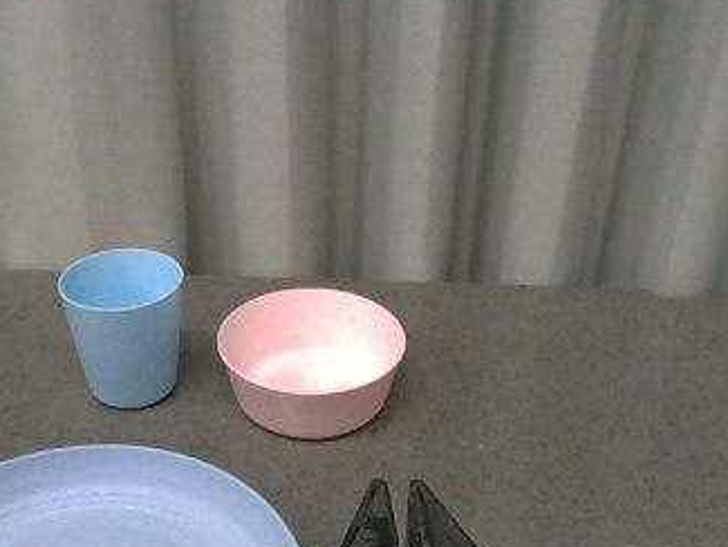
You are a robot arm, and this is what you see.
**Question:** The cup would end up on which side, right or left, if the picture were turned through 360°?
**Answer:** left

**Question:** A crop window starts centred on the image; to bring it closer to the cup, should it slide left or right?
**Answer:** left

